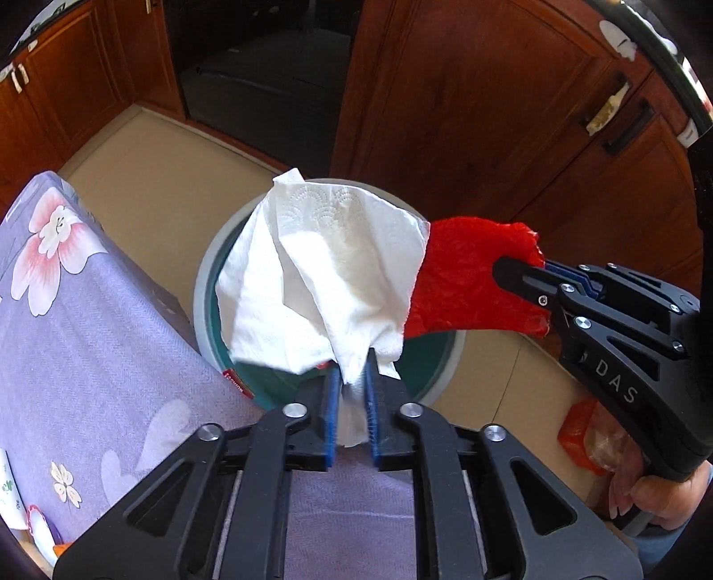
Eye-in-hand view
Comparing how far the surface at (x=370, y=517) and the surface at (x=188, y=484) are from the camera, the farther is the surface at (x=370, y=517).
Taking depth into account, the surface at (x=199, y=144) and the surface at (x=383, y=438) are 102.1 cm apart.
Subtracting the depth of the surface at (x=322, y=354) from that of the surface at (x=199, y=144) gives 65.2 cm.
The surface at (x=279, y=343) lies at roughly 9.5 cm from the camera.
